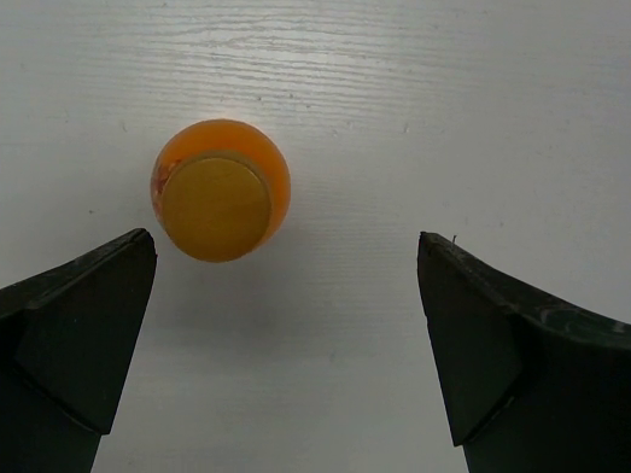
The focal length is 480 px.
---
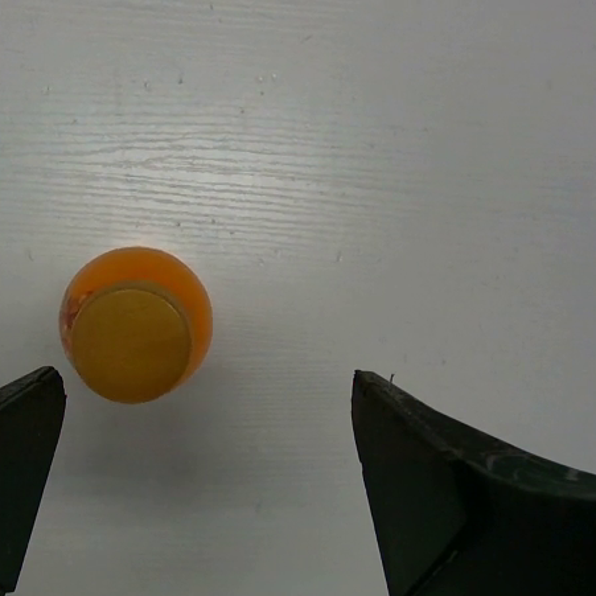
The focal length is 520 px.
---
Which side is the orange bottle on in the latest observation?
left
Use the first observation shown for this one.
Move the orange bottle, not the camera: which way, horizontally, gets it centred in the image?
right
